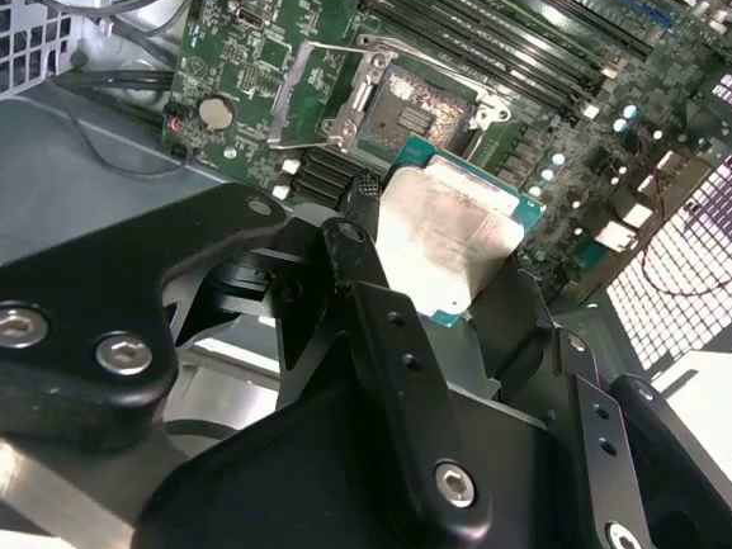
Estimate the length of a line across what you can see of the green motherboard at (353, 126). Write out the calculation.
Real size ≈ 32.5 cm
Edges: (166, 126), (684, 126)
Apparent size = 684 - 166 = 518 px
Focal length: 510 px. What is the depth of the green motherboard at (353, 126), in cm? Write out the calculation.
Distance from the camera = focal length × real size / apparent size = 510 × 32.5 / 518 = 32.0 cm
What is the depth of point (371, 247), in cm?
11.0
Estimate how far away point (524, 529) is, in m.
0.069
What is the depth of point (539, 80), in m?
0.297
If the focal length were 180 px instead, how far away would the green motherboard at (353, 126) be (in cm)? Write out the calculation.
Distance from the camera = focal length × real size / apparent size = 180 × 32.5 / 518 = 11.3 cm
